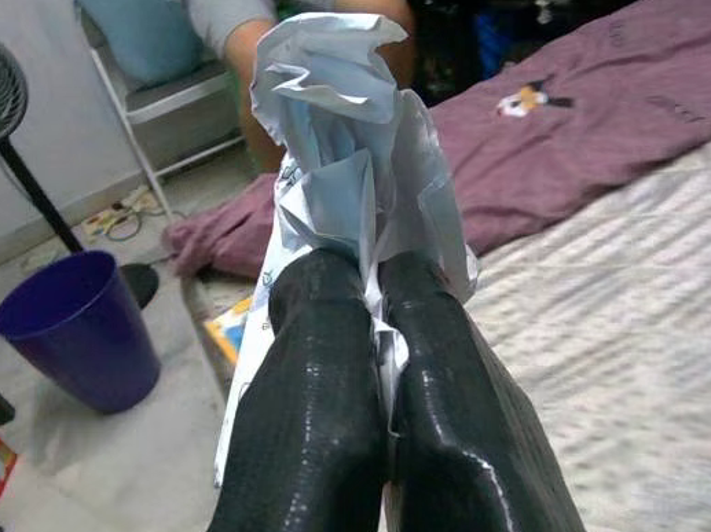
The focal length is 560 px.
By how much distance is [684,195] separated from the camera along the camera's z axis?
657mm

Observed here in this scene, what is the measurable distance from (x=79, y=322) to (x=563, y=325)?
82.7 centimetres

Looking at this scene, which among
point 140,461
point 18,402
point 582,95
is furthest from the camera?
point 18,402

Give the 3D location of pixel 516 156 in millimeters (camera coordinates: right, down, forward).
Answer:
(219, -151, 778)

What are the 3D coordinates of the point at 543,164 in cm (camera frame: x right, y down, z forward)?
(24.5, -13.3, 74.5)

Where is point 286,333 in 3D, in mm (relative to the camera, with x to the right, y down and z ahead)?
(-8, 8, 67)

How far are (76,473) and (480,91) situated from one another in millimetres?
1044

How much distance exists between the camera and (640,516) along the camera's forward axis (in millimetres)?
402

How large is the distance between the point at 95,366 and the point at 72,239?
18.70 inches

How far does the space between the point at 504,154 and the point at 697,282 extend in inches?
12.36

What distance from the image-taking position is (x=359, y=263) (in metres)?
0.09

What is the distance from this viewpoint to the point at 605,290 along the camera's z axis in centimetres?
57.3

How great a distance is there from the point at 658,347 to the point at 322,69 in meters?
0.51

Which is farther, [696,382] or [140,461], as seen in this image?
[140,461]

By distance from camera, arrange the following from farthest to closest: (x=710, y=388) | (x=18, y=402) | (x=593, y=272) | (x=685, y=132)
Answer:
(x=18, y=402)
(x=685, y=132)
(x=593, y=272)
(x=710, y=388)

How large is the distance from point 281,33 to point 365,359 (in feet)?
0.18

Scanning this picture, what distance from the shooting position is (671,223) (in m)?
0.63

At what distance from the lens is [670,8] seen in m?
1.00

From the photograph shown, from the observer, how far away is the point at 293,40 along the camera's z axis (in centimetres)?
8.9

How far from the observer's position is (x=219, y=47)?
1.16m

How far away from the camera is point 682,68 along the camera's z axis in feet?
2.78

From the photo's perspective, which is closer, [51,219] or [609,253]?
[609,253]

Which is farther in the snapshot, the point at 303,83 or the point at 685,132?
the point at 685,132
